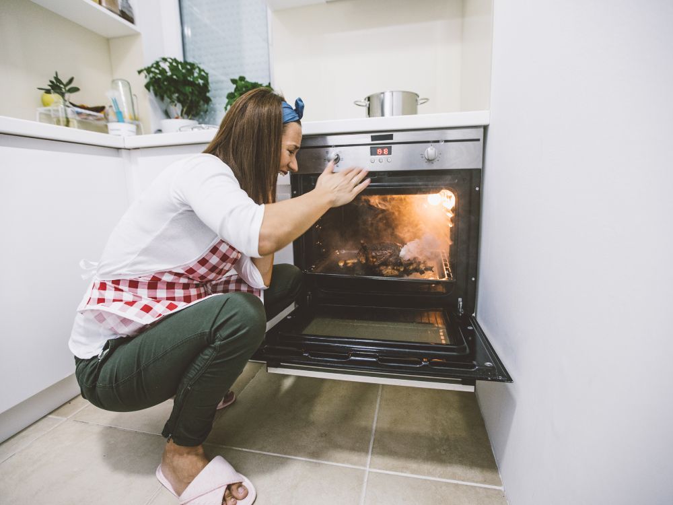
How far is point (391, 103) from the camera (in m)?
1.24
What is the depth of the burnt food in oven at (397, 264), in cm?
125.8
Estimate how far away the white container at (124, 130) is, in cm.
155.1
